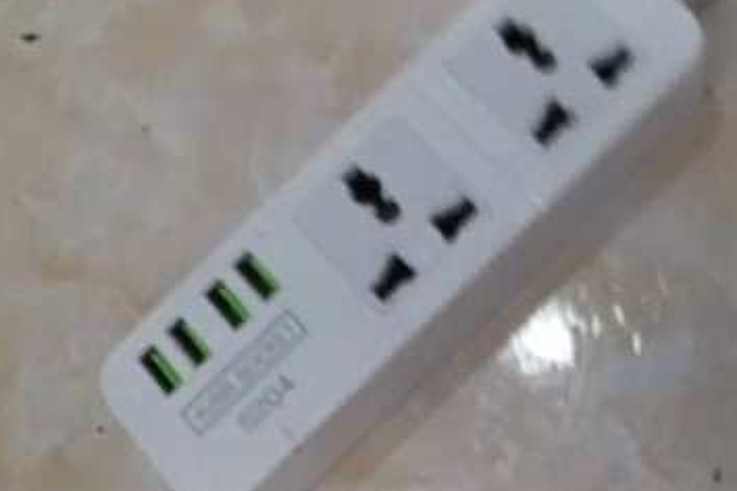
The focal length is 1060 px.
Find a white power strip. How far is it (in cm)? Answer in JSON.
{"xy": [502, 138], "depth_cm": 23.4}
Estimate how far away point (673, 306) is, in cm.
24.6
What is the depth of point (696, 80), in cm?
23.7
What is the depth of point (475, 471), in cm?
24.8
